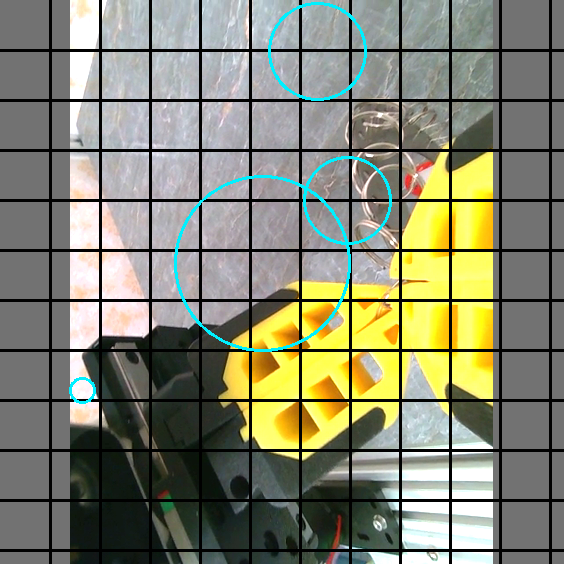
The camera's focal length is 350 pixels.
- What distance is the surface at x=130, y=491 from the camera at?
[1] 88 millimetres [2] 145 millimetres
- [1] 88 millimetres
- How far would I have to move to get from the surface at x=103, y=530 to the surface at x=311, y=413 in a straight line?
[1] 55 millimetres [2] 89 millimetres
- [1] 55 millimetres
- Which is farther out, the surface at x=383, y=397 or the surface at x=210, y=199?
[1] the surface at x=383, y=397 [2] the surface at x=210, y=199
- [2] the surface at x=210, y=199
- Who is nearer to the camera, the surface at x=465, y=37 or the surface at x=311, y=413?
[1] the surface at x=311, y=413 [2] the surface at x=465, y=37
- [1] the surface at x=311, y=413
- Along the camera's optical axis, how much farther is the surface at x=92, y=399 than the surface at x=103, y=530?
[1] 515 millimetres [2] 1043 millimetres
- [1] 515 millimetres
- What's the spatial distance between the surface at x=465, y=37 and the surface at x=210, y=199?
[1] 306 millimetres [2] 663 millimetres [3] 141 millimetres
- [1] 306 millimetres
